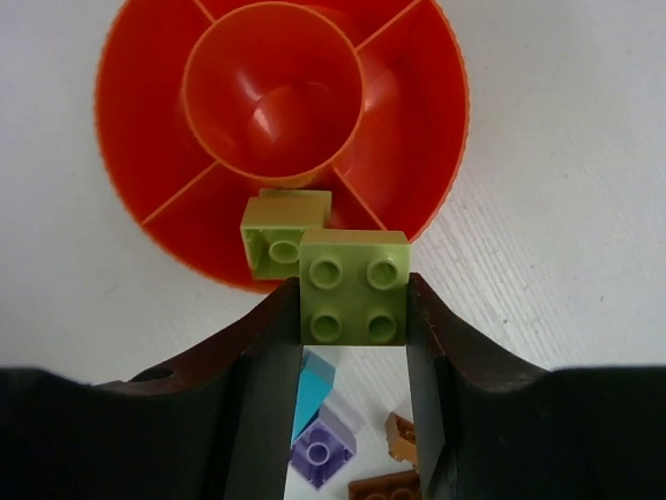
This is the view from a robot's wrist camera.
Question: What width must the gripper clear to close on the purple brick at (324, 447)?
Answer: approximately 3.5 centimeters

